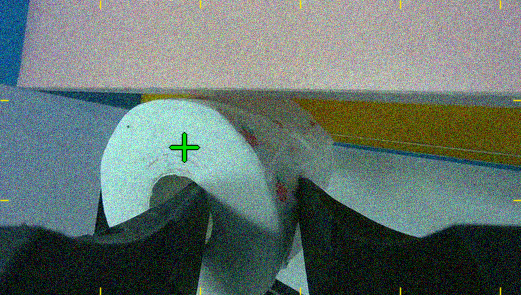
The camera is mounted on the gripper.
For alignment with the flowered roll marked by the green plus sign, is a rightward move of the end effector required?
no
